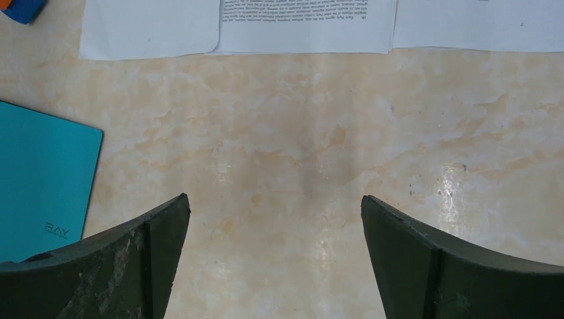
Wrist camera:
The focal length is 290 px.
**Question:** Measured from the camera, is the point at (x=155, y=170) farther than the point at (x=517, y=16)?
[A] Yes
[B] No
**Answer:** A

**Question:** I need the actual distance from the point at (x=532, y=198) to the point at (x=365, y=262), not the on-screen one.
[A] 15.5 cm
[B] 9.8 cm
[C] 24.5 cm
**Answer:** A

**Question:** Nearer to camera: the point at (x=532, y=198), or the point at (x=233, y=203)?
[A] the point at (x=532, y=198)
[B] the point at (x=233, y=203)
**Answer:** A

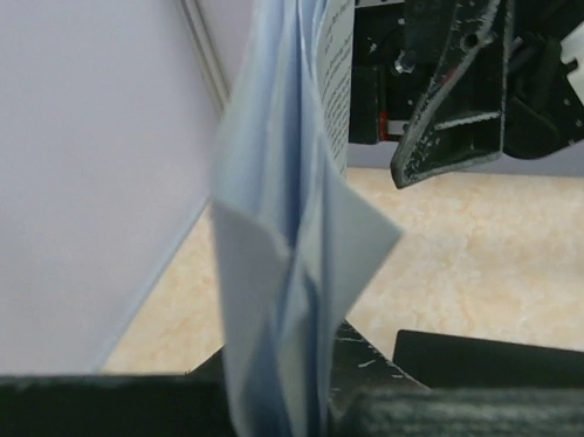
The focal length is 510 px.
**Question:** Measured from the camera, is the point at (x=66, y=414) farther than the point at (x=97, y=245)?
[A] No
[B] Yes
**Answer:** A

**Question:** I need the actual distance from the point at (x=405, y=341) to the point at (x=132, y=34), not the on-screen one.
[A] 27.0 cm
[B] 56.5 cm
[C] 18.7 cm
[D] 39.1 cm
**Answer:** B

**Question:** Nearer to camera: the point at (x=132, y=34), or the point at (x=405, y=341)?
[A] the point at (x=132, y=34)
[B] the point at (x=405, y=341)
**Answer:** B

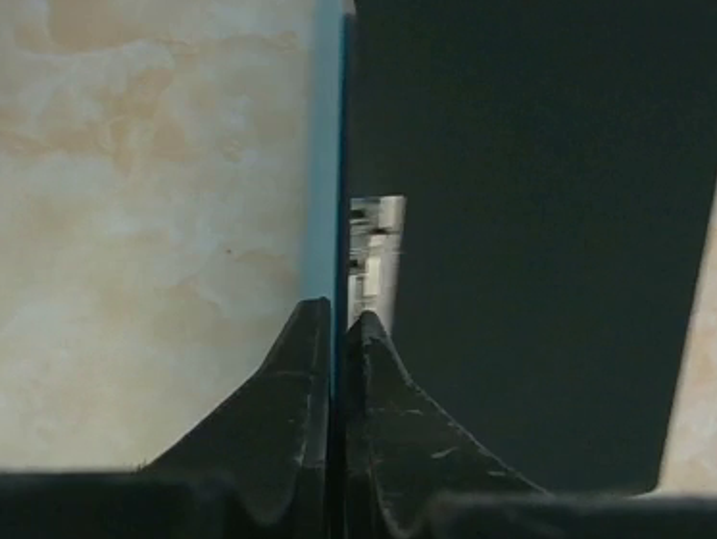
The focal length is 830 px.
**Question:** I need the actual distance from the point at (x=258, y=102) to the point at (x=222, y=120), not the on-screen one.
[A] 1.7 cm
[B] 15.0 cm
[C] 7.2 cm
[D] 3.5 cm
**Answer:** A

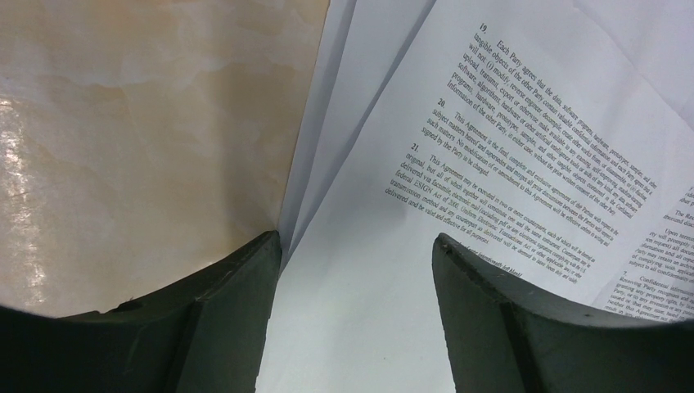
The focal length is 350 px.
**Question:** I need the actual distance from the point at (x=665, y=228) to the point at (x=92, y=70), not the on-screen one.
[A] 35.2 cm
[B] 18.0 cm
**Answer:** A

